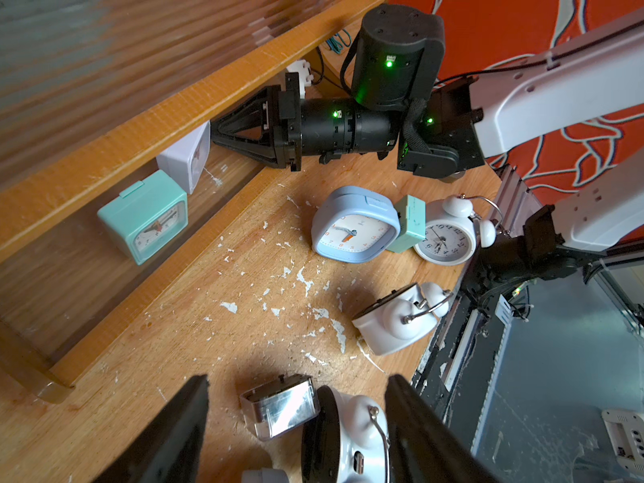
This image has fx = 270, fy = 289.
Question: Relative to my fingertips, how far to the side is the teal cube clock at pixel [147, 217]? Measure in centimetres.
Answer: left: 11.2 cm

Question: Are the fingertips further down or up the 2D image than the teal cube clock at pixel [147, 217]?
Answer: down

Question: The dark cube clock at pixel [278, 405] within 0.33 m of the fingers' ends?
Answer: yes

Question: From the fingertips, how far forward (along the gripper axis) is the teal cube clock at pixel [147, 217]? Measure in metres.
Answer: 0.129 m

